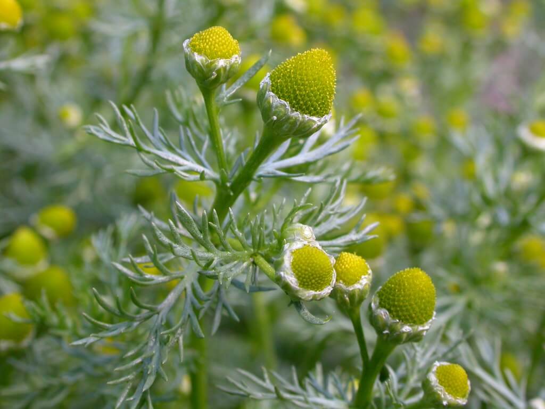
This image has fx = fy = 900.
Input: Measure how far the open flower head cup at pixel (298, 94) and point (311, 282) are from each other. Roughly is fine. Spell it out.
Output: two centimetres
Input: Measure how far point (398, 332) and the green plant stalk at pixel (247, 173) are from each other. Roughly is fine. Spell it out.
Output: two centimetres
Input: Measure how far point (297, 120) and point (415, 308) are from each other. Roughly is fine. Spell it out.
Output: two centimetres
Input: How far into the scene is the open flower head cup at pixel (298, 94), counting from the camera? Roughly is fine. Spell it out.
Output: nine centimetres
